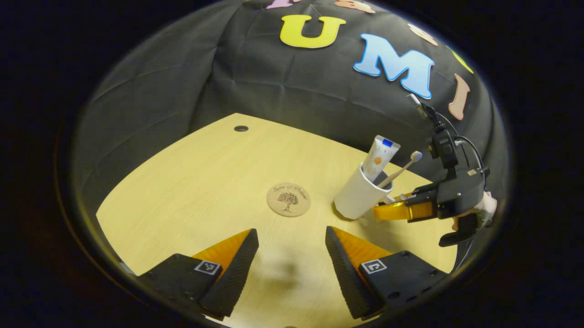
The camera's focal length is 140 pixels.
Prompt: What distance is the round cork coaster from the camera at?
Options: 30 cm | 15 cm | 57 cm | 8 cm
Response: 30 cm

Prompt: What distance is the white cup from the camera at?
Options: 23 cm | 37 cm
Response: 23 cm

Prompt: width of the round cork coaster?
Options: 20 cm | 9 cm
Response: 9 cm

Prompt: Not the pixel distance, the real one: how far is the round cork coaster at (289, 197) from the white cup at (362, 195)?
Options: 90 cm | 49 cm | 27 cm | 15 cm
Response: 15 cm

